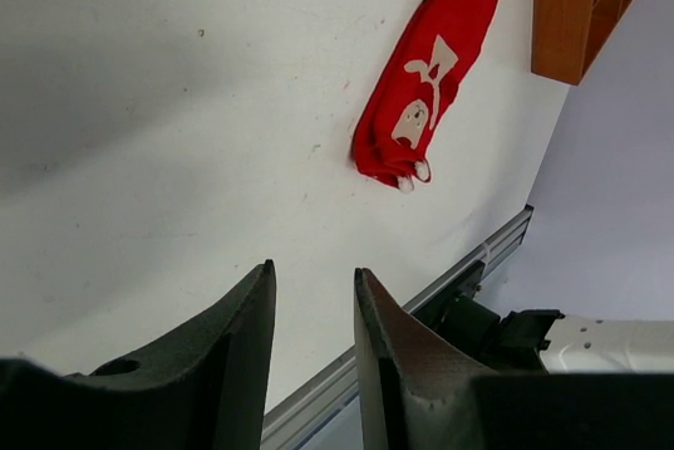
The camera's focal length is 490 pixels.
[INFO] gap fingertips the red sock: 22.1 cm.
